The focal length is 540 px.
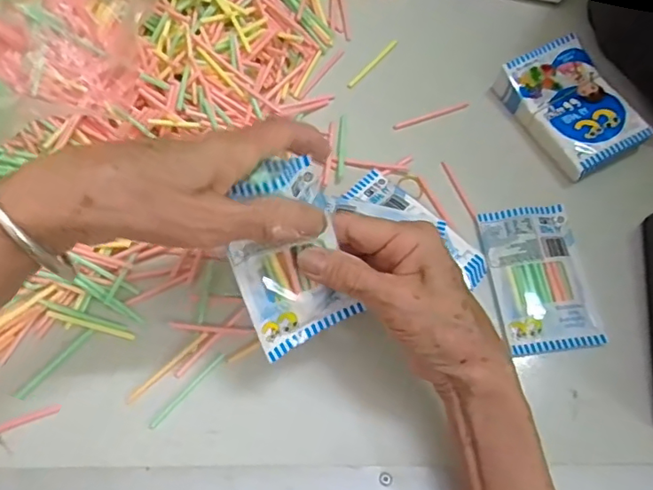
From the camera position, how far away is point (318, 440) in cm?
34.6

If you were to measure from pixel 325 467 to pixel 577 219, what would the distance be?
25.2cm

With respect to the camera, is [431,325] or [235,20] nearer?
[431,325]

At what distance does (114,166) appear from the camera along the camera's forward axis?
0.220m

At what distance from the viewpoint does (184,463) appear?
1.114 feet

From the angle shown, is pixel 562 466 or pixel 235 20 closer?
pixel 562 466

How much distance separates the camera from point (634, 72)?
1.411 feet

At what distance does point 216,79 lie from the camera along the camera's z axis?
42.6 centimetres

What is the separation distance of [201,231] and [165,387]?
0.540 ft

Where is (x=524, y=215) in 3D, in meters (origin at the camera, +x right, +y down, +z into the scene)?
(0.146, -0.022, 0.397)

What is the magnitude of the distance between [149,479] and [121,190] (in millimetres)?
207

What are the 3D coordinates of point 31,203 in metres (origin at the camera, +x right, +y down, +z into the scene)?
(-0.117, -0.016, 0.214)

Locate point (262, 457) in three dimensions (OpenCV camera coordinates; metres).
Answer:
(-0.040, 0.134, 0.340)

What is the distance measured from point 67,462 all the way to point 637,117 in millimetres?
466

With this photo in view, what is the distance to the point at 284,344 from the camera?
1.020 ft

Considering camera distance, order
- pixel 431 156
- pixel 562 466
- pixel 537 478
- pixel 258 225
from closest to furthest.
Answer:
pixel 258 225
pixel 537 478
pixel 562 466
pixel 431 156

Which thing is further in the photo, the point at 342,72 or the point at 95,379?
the point at 342,72

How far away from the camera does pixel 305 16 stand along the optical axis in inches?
18.40

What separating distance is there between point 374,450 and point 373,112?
263 millimetres

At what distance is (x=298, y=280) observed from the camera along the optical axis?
303 millimetres

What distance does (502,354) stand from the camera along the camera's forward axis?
282 millimetres

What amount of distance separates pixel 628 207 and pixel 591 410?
156 millimetres

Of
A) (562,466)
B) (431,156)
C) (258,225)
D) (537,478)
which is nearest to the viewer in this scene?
(258,225)
